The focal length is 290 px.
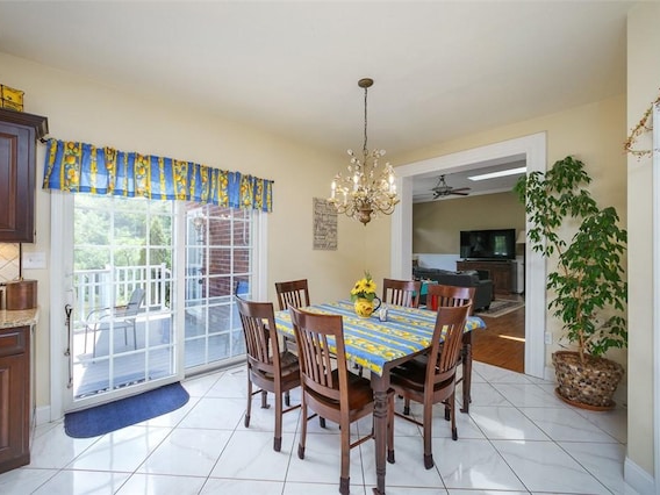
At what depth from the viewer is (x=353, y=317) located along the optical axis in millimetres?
2449

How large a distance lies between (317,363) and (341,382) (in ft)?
0.59

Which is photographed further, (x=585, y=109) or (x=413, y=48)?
(x=585, y=109)

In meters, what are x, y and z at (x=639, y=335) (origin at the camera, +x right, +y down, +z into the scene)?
(1.73, 0.49, 1.69)

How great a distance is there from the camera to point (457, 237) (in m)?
9.37

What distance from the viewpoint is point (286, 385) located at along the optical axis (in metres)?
1.99

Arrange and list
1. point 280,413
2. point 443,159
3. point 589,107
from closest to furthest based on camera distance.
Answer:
point 280,413 → point 589,107 → point 443,159

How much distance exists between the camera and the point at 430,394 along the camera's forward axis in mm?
1789

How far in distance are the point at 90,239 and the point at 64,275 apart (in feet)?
1.12

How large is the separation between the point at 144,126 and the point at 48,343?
1958 mm

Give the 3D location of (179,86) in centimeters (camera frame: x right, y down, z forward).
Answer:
(-130, -139, 248)

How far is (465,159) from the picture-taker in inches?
144

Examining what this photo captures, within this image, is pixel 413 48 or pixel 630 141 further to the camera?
pixel 413 48

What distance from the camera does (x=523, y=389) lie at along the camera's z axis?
2.87 metres

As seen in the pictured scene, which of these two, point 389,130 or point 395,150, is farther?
point 395,150

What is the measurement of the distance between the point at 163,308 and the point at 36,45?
7.26 feet

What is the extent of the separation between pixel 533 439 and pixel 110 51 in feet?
13.4

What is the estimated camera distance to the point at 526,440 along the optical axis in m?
2.10

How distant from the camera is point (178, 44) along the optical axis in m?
1.97

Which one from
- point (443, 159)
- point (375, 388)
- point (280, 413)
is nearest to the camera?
point (375, 388)

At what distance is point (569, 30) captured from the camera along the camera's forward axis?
1.93 meters

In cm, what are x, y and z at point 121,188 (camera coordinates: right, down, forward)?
(-178, -50, 242)

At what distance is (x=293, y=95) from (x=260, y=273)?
1.93 metres
